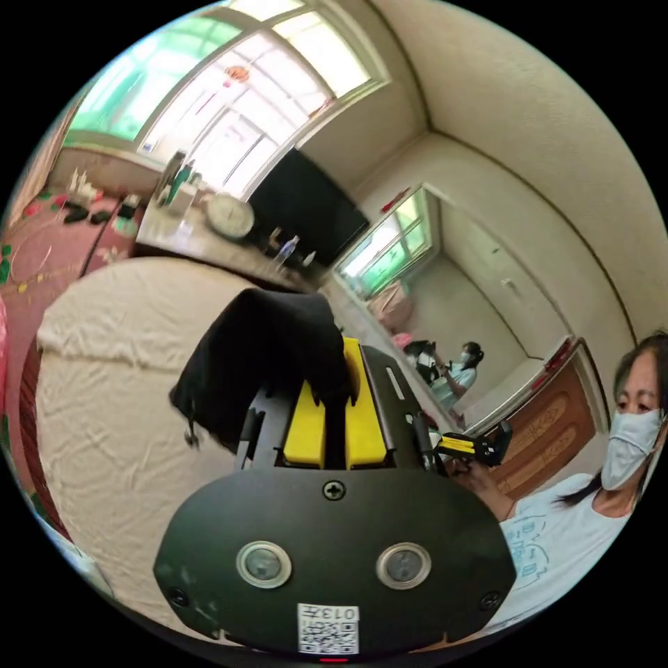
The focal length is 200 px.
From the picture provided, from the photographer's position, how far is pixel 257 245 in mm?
1173

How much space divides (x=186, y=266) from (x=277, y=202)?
78.4cm

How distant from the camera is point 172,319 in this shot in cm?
44.1

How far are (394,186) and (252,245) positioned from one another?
48.10 inches

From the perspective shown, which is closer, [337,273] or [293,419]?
[293,419]

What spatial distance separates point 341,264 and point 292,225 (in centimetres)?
51.5

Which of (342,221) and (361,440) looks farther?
(342,221)

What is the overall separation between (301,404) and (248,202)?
1.412 m

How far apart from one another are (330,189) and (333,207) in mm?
130

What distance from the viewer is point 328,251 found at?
1.462 meters

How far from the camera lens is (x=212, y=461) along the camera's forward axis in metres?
0.309

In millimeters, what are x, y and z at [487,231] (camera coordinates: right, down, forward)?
(1064, -762, 1017)

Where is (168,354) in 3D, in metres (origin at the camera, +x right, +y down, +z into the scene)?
(-0.419, 0.038, 0.375)

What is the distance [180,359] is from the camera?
1.309ft

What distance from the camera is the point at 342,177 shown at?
1236 mm

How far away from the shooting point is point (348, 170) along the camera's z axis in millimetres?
1205

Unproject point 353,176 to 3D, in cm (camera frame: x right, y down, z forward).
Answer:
(12.9, -132.3, 126.9)

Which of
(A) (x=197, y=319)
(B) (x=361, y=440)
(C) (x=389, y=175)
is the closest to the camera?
(B) (x=361, y=440)

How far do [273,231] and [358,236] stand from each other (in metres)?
0.662

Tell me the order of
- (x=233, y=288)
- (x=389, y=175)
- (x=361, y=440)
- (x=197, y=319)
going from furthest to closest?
(x=389, y=175) > (x=233, y=288) > (x=197, y=319) > (x=361, y=440)

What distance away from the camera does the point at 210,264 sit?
0.723m

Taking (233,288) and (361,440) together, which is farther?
(233,288)

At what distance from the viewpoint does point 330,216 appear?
4.066 feet
